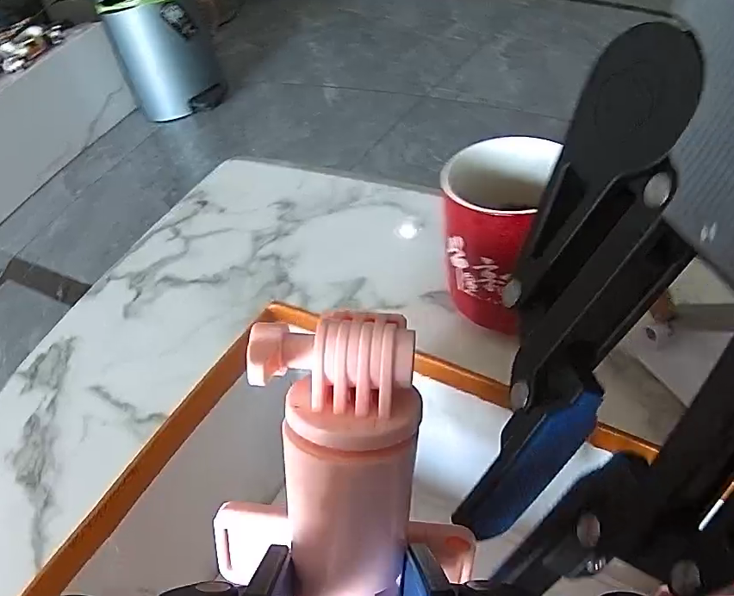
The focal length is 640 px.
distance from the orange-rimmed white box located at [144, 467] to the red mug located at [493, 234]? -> About 0.217 m.
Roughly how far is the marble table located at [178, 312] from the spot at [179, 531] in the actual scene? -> About 0.222 m.
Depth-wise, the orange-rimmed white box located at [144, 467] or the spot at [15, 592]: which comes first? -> The orange-rimmed white box located at [144, 467].
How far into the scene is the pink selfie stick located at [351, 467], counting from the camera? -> About 0.114 m.
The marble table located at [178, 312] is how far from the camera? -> About 0.459 m.
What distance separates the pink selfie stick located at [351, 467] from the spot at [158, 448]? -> About 0.156 m.
